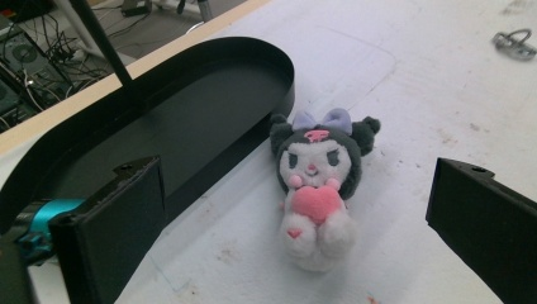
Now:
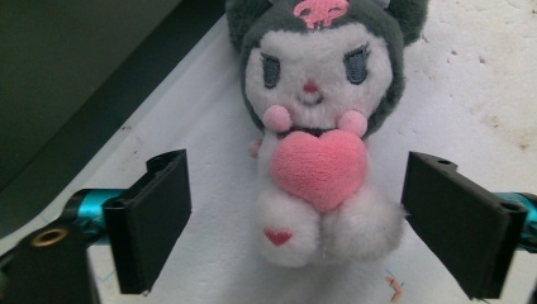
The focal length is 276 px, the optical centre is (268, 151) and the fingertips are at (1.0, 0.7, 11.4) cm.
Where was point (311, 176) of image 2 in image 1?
[310, 202]
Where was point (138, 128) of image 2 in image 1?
[211, 197]
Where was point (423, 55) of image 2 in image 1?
[382, 162]
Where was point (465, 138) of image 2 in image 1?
[412, 209]
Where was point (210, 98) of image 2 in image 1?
[256, 182]
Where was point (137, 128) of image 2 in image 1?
[210, 197]
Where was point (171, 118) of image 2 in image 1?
[232, 192]
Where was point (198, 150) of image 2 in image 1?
[246, 211]
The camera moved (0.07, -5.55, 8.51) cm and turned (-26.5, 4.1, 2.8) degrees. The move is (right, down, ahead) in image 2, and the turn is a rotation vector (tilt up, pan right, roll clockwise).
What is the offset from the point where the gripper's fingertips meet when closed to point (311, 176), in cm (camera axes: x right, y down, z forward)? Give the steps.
Same point in image 1: (310, 202)
Lens distortion: small
Corrected for the turn = (310, 202) rotated by (26.5, -4.1, -2.8) degrees = (290, 70)
Parallax in y = 70 - 176 = -106 px
Pixels from centre = 70 - 151 = -81 px
Depth = (focal length * move down - pixels from centre * move ahead) / parallax = (276 * (-5.55) - (-81) * 8.51) / (-106) = (-1531.8 - (-689.31)) / (-106) = -842.49 / (-106) = 7.9 cm
Right of the camera = (x - centre x) * depth / focal length = (311 - 268) * 7.9 / 276 = 1.2 cm
Down from the camera = (y - centre y) * depth / focal length = (176 - 151) * 7.9 / 276 = 0.7 cm
From the fingertips = (right, down, depth) - fingertips = (1.2, 0.7, 7.9) - (1.0, 0.7, 11.4) = (0.2, 0.0, -3.5) cm
Between the fingers? maybe
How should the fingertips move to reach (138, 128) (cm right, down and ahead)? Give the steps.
Same point in image 1: (211, 197)
Lens distortion: small
Corrected for the turn = (211, 197) rotated by (26.5, -4.1, -2.8) degrees = (187, 70)
Parallax in y = 70 - 128 = -58 px
Pixels from centre = 70 - 151 = -81 px
Depth = (focal length * move down - pixels from centre * move ahead) / parallax = (276 * (-5.55) - (-81) * 8.51) / (-58) = (-1531.8 - (-689.31)) / (-58) = -842.49 / (-58) = 14.5 cm
Right of the camera = (x - centre x) * depth / focal length = (138 - 268) * 14.5 / 276 = -6.8 cm
Down from the camera = (y - centre y) * depth / focal length = (128 - 151) * 14.5 / 276 = -1.2 cm
From the fingertips = (right, down, depth) - fingertips = (-6.8, -1.2, 14.5) - (1.0, 0.7, 11.4) = (-7.8, -1.9, 3.1) cm
Between the fingers? no
